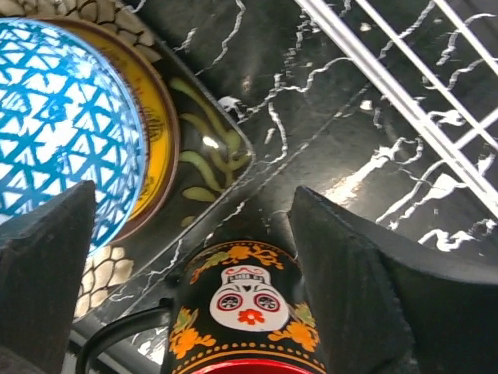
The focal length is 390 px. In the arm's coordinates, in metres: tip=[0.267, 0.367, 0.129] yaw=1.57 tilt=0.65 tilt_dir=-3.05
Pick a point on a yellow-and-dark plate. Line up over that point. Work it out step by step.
Yellow-and-dark plate: pixel (137, 72)
Where the gripper would land: (202, 138)
Gap right in the picture ≈ -0.039 m
Gap up in the picture ≈ 0.040 m
Picture right, in the arm's axes = (cos(yaw), sin(yaw)) = (cos(1.57), sin(1.57)) = (0.001, 1.000)
Picture up, in the arm's axes = (-sin(yaw), cos(yaw)) = (-1.000, 0.001)
Move = gap right × picture right + gap up × picture up = -0.039 × (0.001, 1.000) + 0.040 × (-1.000, 0.001) = (-0.040, -0.039) m
Target = tip + move = (0.267, 0.367) + (-0.040, -0.039) = (0.227, 0.328) m
Distance to move = √((-0.040)² + (-0.039)²) = 0.056 m
Lined up before moving (within 0.02 m)? 0.056 ≥ 0.02, so no
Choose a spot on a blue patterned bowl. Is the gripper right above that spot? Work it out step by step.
Blue patterned bowl: pixel (15, 112)
Where the gripper would land: (202, 138)
Gap right in the picture ≈ -0.077 m
Gap up in the picture ≈ 0.027 m
Picture right, in the arm's axes = (cos(yaw), sin(yaw)) = (cos(1.57), sin(1.57)) = (0.001, 1.000)
Picture up, in the arm's axes = (-sin(yaw), cos(yaw)) = (-1.000, 0.001)
Move = gap right × picture right + gap up × picture up = -0.077 × (0.001, 1.000) + 0.027 × (-1.000, 0.001) = (-0.027, -0.077) m
Target = tip + move = (0.267, 0.367) + (-0.027, -0.077) = (0.240, 0.290) m
Distance to move = √((-0.027)² + (-0.077)²) = 0.082 m
Lined up (within 0.02 m)? 0.082 ≥ 0.02, so no
